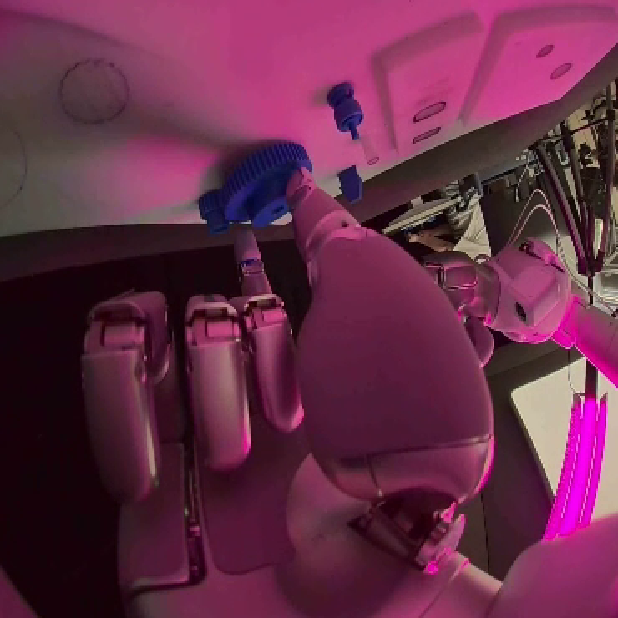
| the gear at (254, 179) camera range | 112 mm |
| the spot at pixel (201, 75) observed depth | 53 mm |
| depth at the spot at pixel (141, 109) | 52 mm |
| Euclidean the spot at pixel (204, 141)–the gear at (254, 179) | 33 mm |
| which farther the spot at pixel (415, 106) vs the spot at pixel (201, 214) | the spot at pixel (201, 214) |
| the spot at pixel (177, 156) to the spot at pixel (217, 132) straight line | 22 mm |
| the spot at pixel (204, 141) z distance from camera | 86 mm |
